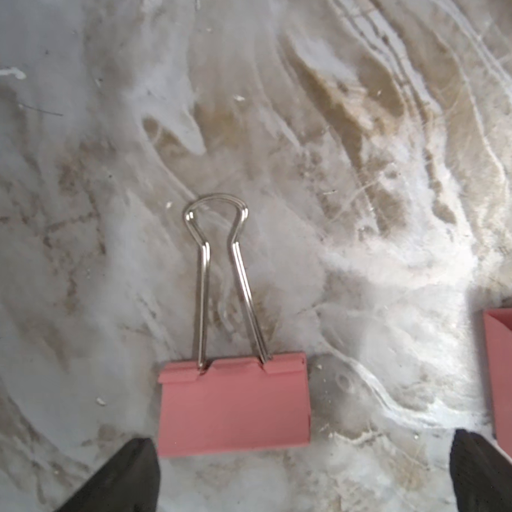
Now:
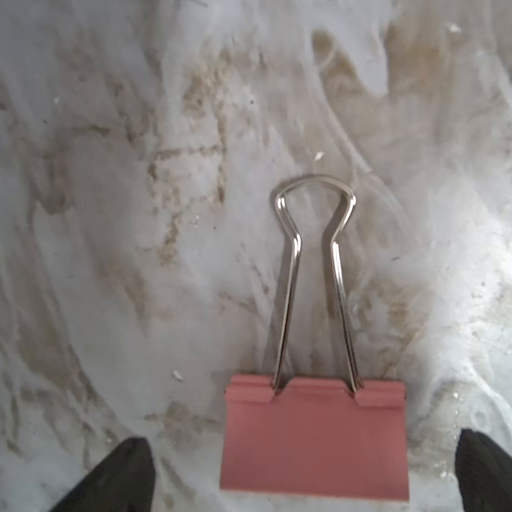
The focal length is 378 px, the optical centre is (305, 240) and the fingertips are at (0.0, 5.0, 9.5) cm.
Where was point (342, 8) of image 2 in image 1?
[158, 99]
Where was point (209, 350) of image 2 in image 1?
[121, 374]
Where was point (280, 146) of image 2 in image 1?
[139, 204]
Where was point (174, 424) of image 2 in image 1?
[107, 445]
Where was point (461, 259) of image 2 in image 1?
[292, 259]
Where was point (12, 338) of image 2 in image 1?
out of view
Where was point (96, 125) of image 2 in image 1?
out of view
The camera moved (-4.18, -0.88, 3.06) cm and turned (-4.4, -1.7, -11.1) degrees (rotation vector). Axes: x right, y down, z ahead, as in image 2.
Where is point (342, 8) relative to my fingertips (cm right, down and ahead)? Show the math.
In image 1: (158, 99)
Lens distortion: small
Without the rotation = (158, 99) rotated by (4.4, 1.7, 11.1) degrees = (199, 41)
Disparity in x = 199 - 342 = -143 px
Pixels from centre = 199 - 305 = -106 px
Depth = (focal length × move right - pixels from centre × move ahead) / disparity = (378 × (-4.18) - (-106) × 3.06) / (-143) = (-1580.04 - (-324.36)) / (-143) = -1255.68 / (-143) = 8.8 cm
Right of the camera ≈ 0.9 cm
Down from the camera ≈ -5.1 cm
Offset = (right, down, depth) - fingertips = (0.9, -5.1, 8.8) - (0.0, 5.0, 9.5) = (0.9, -10.1, -0.7) cm
Between the fingers? no
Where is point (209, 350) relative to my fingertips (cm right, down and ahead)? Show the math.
In image 1: (121, 374)
Lens distortion: small
Without the rotation = (121, 374) rotated by (4.4, 1.7, 11.1) degrees = (119, 305)
Disparity in x = 119 - 209 = -90 px
Pixels from centre = 119 - 305 = -186 px
Depth = (focal length × move right - pixels from centre × move ahead) / disparity = (378 × (-4.18) - (-186) × 3.06) / (-90) = (-1580.04 - (-569.16)) / (-90) = -1010.88 / (-90) = 11.2 cm
Right of the camera ≈ -2.8 cm
Down from the camera ≈ 3.1 cm
Offset = (right, down, depth) - fingertips = (-2.8, 3.1, 11.2) - (0.0, 5.0, 9.5) = (-2.8, -1.9, 1.7) cm
Between the fingers? no
